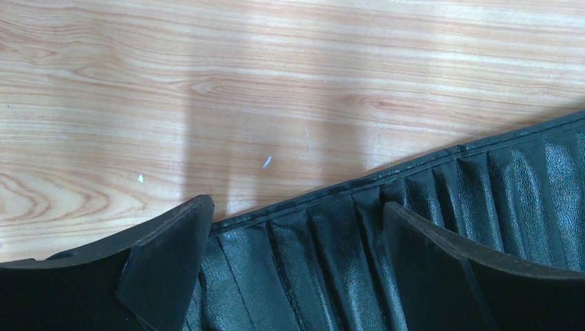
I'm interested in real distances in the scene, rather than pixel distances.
- distance the spot at 370,61 to the spot at 350,285: 114 mm
- true distance the spot at 71,221 to the spot at 439,180: 189 mm
- the spot at 105,156 observed depth: 147 mm
- the spot at 423,149 camera range: 153 mm
- the spot at 350,285 depth (from camera): 154 mm
